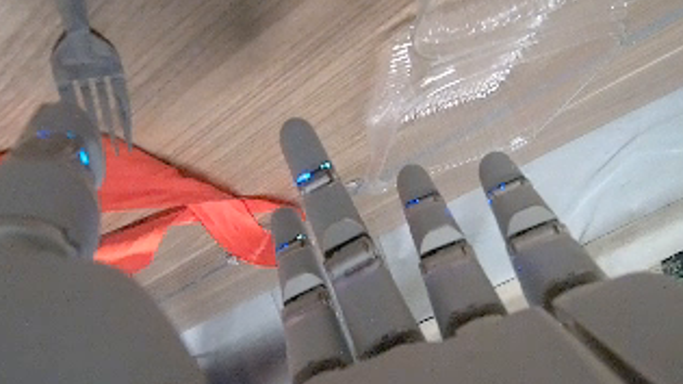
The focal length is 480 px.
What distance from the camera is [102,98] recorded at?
0.659 feet

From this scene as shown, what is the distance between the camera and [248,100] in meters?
0.25

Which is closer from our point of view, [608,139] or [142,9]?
[142,9]

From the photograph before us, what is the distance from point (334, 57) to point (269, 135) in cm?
7.2

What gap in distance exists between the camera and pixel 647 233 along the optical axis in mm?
616

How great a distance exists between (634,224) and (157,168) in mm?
598

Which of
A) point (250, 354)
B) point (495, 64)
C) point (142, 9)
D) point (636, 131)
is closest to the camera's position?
point (142, 9)

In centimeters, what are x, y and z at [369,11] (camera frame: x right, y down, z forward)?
(1.3, -7.5, 22.5)

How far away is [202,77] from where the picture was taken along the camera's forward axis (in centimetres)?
22.1

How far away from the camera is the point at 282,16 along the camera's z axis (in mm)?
204

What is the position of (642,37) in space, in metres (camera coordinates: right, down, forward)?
(0.237, -0.110, 0.392)

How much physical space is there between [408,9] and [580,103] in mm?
329

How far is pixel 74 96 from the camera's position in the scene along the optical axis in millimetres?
193

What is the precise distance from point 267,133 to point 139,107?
0.09 m

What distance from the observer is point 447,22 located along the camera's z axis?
25.3cm

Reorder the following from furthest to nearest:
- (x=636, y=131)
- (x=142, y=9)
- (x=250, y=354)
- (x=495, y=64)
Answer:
(x=250, y=354) → (x=636, y=131) → (x=495, y=64) → (x=142, y=9)

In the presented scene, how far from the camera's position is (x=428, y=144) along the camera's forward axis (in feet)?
1.25

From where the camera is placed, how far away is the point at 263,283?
0.75m

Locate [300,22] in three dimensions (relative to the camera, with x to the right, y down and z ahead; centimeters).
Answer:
(-1.8, -6.7, 21.2)

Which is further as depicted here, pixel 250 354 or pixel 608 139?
pixel 250 354

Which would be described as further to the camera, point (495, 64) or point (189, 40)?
point (495, 64)

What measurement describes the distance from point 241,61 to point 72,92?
0.232ft

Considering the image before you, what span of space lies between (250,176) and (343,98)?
9.4 centimetres
